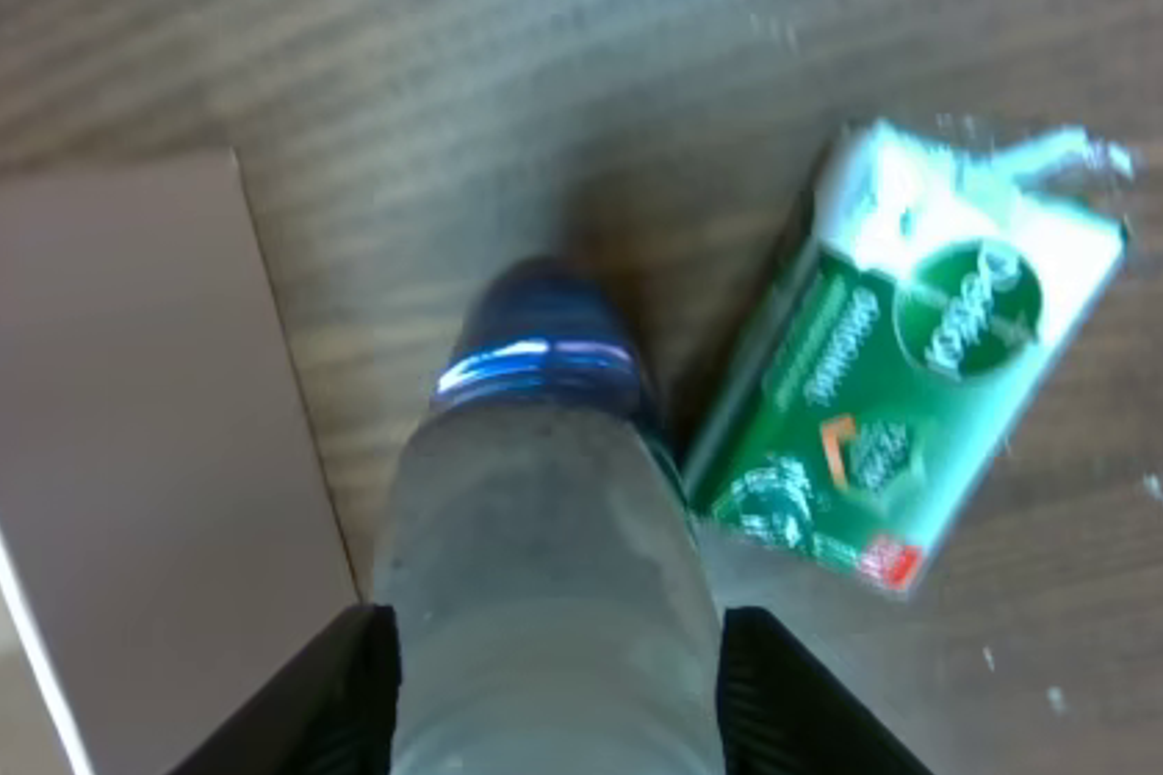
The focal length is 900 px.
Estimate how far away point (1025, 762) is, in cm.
22.6
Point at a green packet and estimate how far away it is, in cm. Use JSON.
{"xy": [948, 269], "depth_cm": 16.9}
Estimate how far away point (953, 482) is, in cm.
18.1
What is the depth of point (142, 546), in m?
0.152
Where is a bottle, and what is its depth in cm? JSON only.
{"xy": [541, 579], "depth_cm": 9.8}
